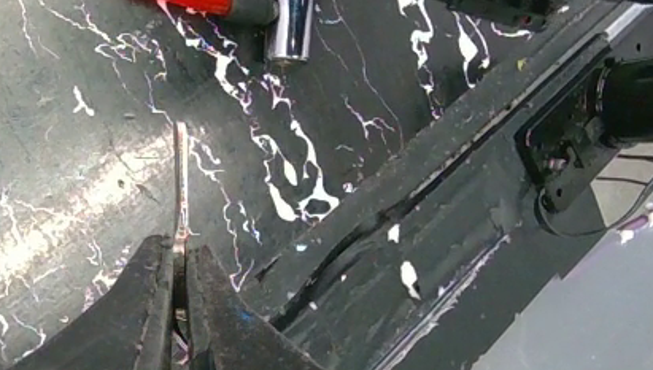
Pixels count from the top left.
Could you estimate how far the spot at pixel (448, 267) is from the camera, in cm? ~47.5 cm
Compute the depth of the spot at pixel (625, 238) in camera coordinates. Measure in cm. ~59.0 cm
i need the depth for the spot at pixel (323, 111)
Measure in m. ~0.405 m
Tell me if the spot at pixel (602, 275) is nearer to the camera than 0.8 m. Yes
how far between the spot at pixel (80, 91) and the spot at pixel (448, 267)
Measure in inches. ~10.7 in
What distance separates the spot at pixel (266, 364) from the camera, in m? ~0.081 m
